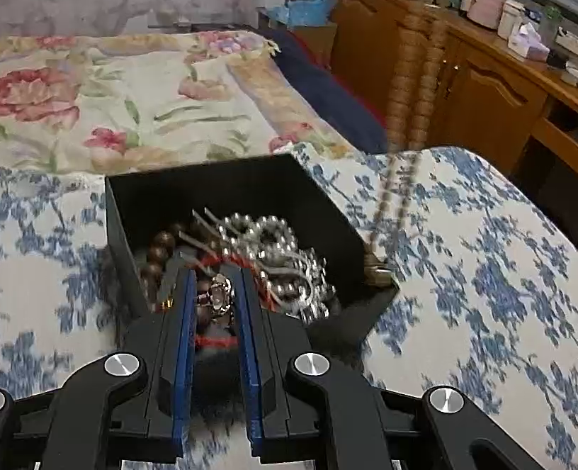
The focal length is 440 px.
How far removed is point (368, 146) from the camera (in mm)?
1027

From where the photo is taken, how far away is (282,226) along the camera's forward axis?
1.010ft

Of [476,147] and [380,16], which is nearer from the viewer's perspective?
[476,147]

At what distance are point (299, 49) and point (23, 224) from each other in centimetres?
127.6

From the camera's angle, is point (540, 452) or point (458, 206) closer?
point (540, 452)

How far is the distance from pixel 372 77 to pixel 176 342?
6.029 feet

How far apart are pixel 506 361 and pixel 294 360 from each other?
0.859 feet

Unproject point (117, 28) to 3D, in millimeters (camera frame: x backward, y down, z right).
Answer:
(-1793, -978, -804)

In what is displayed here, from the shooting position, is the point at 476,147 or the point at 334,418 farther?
the point at 476,147

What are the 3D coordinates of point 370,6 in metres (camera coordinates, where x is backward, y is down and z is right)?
(-1.659, -0.949, 0.378)

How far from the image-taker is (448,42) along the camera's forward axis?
1403 mm

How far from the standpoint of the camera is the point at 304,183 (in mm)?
288

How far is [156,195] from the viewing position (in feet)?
0.850

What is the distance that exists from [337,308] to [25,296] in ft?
0.622

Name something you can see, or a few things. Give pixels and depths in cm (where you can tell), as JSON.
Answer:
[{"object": "bead necklace", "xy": [419, 57]}, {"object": "black box", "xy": [331, 218], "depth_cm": 27.2}, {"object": "small ring", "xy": [219, 295]}]

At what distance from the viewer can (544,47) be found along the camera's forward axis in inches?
50.28

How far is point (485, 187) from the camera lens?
45.1 centimetres

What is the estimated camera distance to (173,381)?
80mm
